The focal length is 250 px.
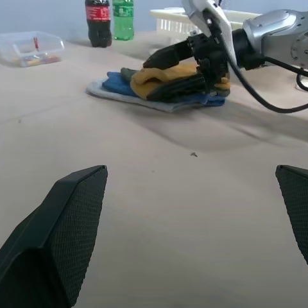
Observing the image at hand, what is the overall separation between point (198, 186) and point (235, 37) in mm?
201

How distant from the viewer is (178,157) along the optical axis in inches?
10.49

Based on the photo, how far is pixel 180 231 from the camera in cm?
18.3

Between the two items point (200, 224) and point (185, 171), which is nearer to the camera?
point (200, 224)

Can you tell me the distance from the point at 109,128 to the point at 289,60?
0.760 ft

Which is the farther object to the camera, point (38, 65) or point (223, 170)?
point (38, 65)

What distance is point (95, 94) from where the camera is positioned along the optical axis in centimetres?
40.6

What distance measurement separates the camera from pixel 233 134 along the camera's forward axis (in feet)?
1.012

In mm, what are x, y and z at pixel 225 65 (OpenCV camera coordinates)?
(87, -107, 302)

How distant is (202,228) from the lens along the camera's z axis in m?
0.187

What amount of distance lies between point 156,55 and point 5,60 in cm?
38.6

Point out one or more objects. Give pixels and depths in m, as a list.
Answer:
- mustard-yellow sock [163, 77]: 0.352 m
- blue sock [117, 83]: 0.409 m

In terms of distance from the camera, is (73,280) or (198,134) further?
(198,134)

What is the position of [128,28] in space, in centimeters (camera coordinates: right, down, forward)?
(-7.4, -37.3, 76.0)

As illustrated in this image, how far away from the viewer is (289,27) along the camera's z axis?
0.284m

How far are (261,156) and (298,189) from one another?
0.201 meters

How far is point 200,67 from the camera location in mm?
311

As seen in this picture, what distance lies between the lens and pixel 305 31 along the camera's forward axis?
10.46 inches
